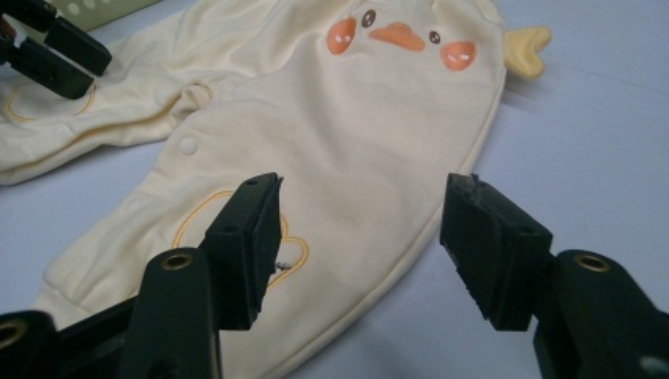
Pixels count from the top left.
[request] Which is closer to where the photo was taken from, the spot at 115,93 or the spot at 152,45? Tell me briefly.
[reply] The closer one is the spot at 115,93.
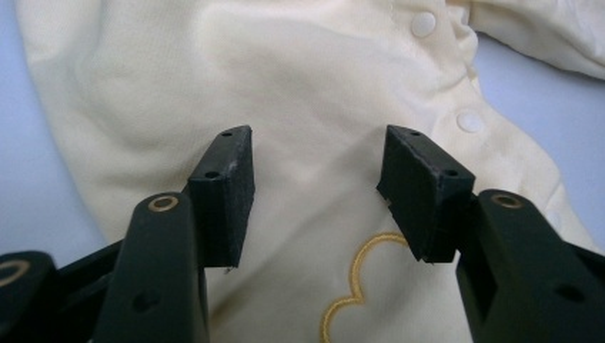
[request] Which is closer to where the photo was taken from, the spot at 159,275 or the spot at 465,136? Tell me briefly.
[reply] The closer one is the spot at 159,275.
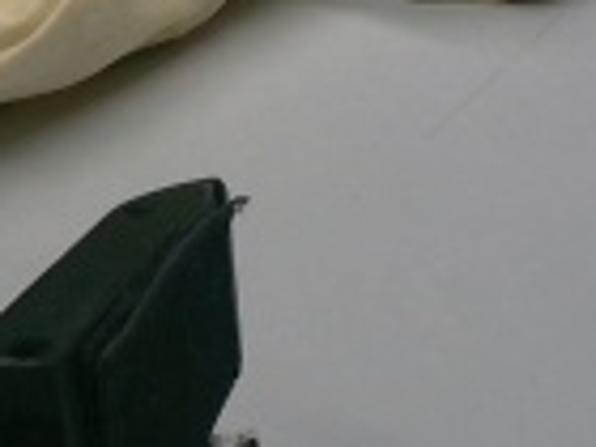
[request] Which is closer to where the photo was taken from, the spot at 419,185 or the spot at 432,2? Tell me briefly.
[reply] The closer one is the spot at 419,185.
